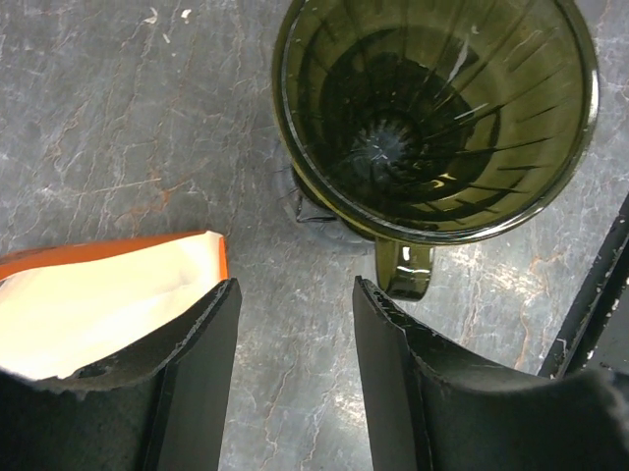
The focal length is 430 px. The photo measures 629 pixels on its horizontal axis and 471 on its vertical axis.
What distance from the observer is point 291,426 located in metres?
0.294

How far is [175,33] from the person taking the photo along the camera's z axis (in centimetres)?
30.3

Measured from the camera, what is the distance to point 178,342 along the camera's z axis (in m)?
0.088

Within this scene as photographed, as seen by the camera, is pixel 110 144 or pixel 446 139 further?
pixel 110 144

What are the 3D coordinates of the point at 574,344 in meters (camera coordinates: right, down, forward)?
(0.191, 0.081, 0.315)

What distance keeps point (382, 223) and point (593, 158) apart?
26.9 centimetres

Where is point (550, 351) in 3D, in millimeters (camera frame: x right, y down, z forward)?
(172, 85, 314)

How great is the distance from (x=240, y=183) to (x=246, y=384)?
14.1 centimetres

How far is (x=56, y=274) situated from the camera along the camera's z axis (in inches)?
7.67

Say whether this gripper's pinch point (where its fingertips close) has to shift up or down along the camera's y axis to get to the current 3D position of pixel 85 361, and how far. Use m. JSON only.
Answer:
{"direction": "down", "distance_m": 0.044}

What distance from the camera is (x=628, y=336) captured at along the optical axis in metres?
0.316

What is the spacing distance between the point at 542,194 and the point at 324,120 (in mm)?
82

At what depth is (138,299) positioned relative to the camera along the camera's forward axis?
23.5 cm

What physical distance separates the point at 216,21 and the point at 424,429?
1.034ft

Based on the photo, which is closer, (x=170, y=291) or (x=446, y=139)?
(x=446, y=139)

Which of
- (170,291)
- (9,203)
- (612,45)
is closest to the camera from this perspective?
(170,291)

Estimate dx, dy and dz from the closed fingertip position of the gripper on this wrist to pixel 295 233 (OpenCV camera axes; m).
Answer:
(-0.007, -0.021, 0.153)

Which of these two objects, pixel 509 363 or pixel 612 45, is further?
pixel 612 45

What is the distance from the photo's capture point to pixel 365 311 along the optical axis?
0.408ft

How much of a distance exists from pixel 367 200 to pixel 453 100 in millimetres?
76

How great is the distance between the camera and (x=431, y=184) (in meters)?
0.177

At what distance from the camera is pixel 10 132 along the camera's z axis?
28.9 centimetres

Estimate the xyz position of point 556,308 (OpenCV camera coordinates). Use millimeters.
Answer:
(177, 54, 314)

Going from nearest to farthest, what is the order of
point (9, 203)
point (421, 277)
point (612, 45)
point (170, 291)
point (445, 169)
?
point (421, 277) → point (445, 169) → point (170, 291) → point (9, 203) → point (612, 45)

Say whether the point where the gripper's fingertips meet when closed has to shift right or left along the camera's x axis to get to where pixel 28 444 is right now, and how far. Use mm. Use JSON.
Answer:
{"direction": "left", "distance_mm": 20}

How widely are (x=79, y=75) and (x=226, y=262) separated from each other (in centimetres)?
17.1

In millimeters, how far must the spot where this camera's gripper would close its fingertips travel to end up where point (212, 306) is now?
42
